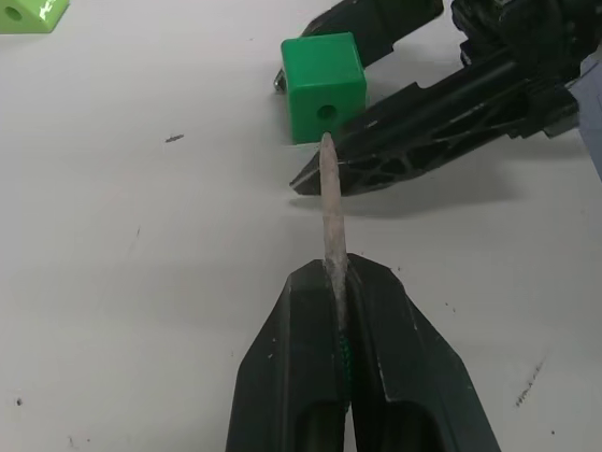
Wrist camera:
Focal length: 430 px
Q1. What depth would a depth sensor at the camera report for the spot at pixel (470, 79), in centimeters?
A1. 12.3

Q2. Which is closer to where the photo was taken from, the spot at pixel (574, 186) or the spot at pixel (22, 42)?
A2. spot at pixel (574, 186)

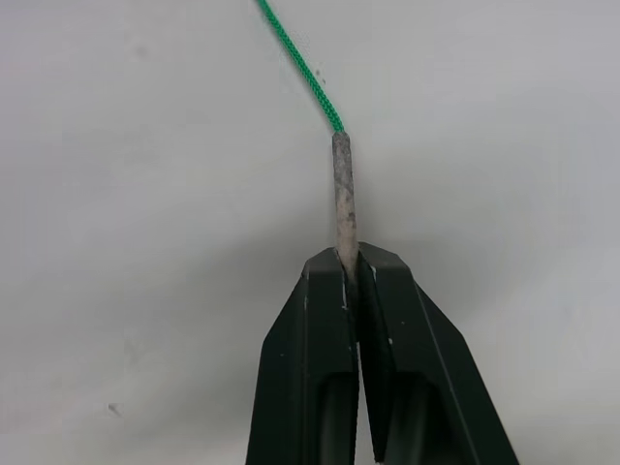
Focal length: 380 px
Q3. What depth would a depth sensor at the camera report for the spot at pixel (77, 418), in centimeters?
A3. 9.4

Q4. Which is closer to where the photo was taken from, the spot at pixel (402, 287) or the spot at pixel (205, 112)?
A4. spot at pixel (402, 287)

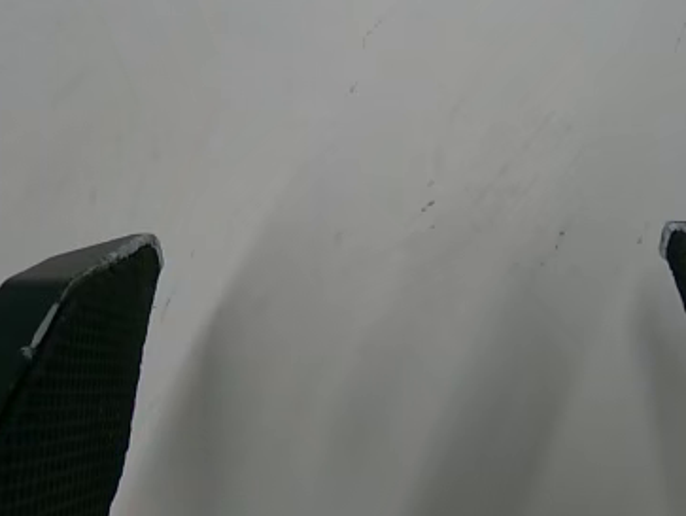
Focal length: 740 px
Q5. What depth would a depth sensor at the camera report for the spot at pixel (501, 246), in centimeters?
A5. 13.3

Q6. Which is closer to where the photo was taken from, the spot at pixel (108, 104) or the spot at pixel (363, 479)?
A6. spot at pixel (363, 479)

